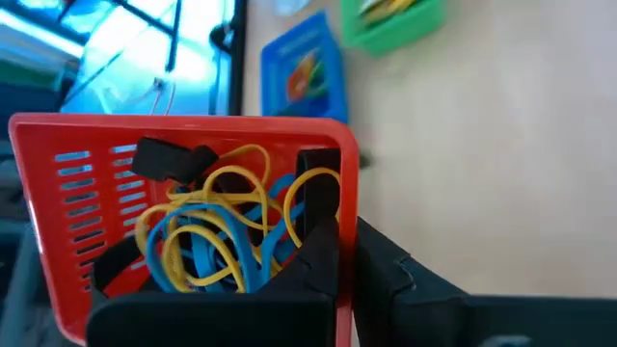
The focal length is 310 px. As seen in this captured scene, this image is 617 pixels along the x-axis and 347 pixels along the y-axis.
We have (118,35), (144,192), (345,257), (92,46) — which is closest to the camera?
(345,257)

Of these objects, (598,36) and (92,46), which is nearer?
(598,36)

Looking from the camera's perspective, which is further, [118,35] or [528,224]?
[118,35]

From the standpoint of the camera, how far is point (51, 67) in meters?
3.722

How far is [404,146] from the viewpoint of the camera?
352 mm

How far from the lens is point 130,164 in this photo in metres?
0.179

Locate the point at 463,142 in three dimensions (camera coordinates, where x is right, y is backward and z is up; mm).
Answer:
(154, -314, 35)

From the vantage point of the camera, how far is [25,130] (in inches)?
5.38

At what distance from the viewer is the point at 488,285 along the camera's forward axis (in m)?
0.274

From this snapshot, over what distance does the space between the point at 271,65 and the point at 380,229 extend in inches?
11.19

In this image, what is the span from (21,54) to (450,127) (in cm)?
487.3

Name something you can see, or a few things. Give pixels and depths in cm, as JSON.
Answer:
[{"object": "small black clip", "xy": [173, 158], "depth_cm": 15.7}]

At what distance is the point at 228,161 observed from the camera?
165mm

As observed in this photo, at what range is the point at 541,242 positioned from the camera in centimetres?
25.9

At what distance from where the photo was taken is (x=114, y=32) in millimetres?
3410

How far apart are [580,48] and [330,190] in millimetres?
293

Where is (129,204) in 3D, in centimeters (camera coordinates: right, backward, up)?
(-10.6, -18.1, -1.6)

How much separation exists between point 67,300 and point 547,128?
36.9 centimetres
